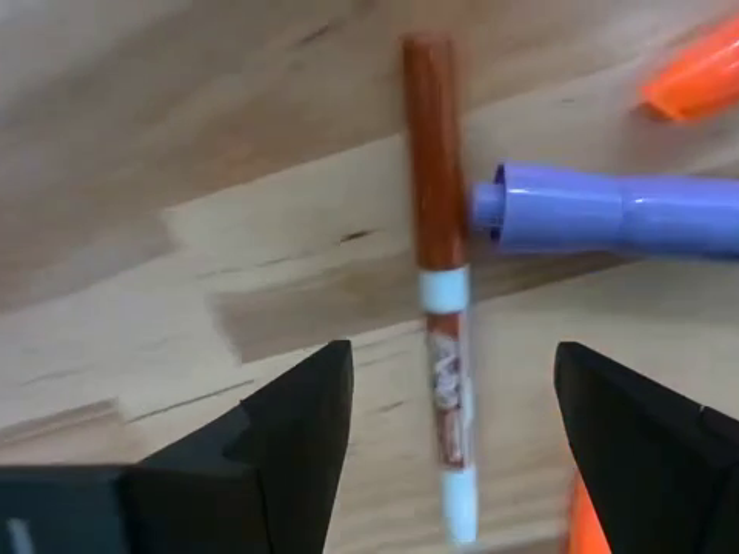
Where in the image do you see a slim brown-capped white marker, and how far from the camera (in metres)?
(439, 354), 0.121 metres

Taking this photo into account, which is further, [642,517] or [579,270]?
[579,270]

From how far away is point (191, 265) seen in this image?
0.126 m

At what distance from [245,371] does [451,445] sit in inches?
2.33

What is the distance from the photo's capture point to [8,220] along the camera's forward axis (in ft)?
0.410

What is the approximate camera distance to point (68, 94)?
11.1cm

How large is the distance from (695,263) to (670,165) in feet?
0.087

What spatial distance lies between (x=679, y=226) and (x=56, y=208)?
5.44 inches

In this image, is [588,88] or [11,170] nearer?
[588,88]

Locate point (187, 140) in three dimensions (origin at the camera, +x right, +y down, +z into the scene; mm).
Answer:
(-39, -30, 113)

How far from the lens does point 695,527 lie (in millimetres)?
59

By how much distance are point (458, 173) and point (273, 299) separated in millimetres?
56

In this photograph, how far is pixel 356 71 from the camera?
4.04 inches

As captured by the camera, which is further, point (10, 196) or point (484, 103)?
point (10, 196)

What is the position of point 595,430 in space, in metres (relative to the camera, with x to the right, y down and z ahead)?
(0.040, 0.027, 0.085)

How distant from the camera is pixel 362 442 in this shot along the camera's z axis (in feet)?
0.475

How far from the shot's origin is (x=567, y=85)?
99mm

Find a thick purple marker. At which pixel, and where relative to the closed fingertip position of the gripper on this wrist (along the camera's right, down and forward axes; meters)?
[692, 220], offset (0.044, -0.031, -0.014)

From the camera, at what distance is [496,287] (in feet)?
0.393
